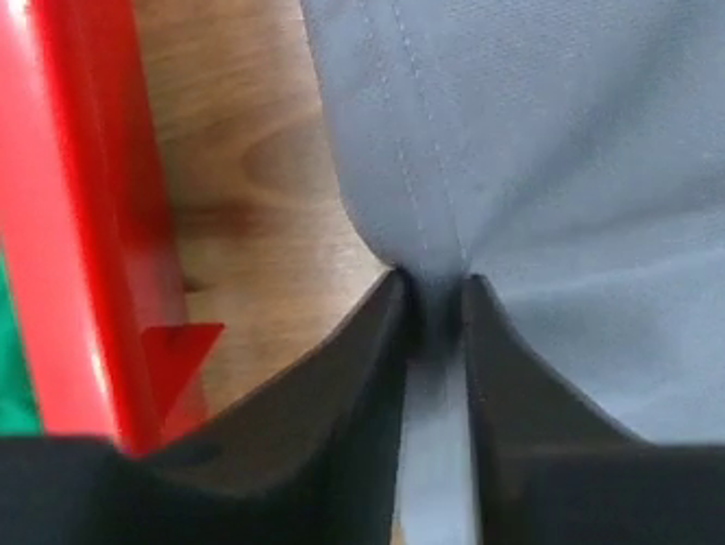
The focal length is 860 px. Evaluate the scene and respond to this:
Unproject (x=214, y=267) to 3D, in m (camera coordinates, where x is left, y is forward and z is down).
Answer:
(0.036, 0.218, -0.002)

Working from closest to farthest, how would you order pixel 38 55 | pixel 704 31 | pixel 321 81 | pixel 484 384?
1. pixel 484 384
2. pixel 38 55
3. pixel 704 31
4. pixel 321 81

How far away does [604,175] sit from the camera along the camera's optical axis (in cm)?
18.9

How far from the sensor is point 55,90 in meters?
0.123

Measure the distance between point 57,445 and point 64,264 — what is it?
99mm

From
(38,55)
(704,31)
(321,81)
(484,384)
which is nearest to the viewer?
(484,384)

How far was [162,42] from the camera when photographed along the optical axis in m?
0.198

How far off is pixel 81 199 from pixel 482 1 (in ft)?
0.316

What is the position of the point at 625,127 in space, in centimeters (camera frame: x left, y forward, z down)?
(-5.9, 18.5, -3.2)

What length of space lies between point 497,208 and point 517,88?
0.091 feet

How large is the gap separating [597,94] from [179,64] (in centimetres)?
9.6

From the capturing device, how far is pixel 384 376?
0.114 m

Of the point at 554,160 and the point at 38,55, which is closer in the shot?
the point at 38,55

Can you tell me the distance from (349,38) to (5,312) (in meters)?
0.102

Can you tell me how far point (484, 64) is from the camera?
0.185 meters

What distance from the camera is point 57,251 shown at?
0.429ft

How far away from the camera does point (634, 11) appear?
0.175 m

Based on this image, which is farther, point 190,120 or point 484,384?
point 190,120

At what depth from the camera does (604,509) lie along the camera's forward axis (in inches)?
1.24

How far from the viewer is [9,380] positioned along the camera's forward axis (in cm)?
21.5

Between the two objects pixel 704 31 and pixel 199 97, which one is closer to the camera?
pixel 704 31

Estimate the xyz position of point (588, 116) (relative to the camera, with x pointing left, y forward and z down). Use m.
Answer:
(-0.051, 0.185, -0.035)

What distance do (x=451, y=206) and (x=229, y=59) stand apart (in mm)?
61
